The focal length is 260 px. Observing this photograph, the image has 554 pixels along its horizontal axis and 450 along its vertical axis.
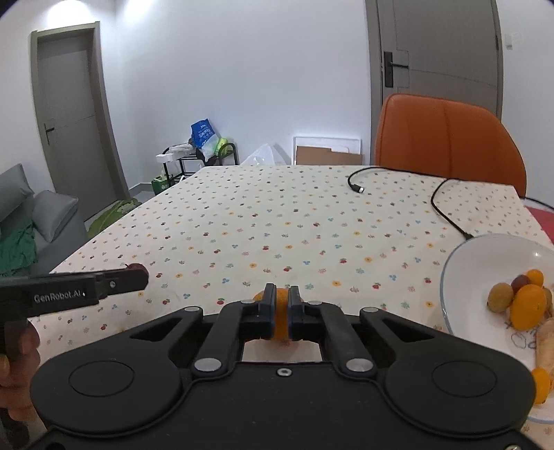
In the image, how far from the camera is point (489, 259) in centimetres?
19.9

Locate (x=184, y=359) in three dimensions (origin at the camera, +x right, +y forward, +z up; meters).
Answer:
(-0.031, 0.069, -0.040)

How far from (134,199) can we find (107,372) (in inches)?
112.53

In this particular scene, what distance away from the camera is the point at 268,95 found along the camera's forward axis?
1647mm

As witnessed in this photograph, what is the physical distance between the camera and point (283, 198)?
0.405m

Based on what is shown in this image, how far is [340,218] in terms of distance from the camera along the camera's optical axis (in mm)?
336

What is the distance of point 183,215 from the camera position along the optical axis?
15.19 inches

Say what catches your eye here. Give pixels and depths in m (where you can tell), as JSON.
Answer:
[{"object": "orange chair", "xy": [447, 138], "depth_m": 0.544}, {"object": "white plate", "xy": [447, 277], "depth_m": 0.173}, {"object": "black cable", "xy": [439, 211]}]

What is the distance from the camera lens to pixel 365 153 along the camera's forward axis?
5.310 ft

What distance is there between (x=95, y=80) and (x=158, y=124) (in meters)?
0.915

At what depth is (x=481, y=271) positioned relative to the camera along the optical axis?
19.5cm

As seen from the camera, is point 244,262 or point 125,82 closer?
point 244,262

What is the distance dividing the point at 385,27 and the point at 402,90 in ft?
1.423

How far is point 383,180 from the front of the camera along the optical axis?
43.6 cm

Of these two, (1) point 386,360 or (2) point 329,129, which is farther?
(2) point 329,129

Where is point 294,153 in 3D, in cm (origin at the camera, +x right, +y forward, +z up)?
(7.0, 176.1, 53.6)

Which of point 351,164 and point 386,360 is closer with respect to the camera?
point 386,360

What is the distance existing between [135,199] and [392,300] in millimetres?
2833
